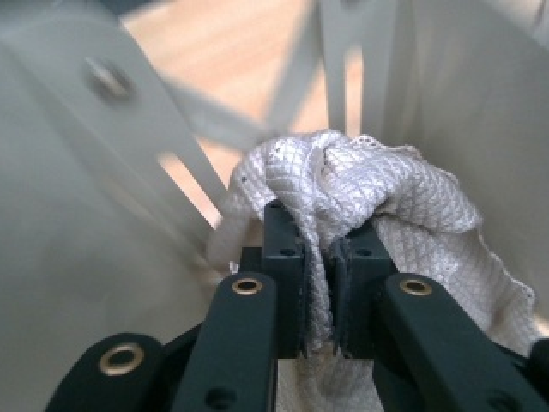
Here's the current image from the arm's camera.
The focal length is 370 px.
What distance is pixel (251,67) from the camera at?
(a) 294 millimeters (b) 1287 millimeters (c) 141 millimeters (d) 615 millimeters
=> (a)
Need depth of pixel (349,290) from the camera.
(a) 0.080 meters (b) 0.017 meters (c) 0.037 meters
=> (a)
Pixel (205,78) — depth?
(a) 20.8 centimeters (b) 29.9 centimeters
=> (b)
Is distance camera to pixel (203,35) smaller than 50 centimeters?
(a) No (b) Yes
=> (b)
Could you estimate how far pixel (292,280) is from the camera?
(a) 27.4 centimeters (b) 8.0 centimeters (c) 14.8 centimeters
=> (b)
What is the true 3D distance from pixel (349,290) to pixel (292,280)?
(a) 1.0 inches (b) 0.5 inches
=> (b)
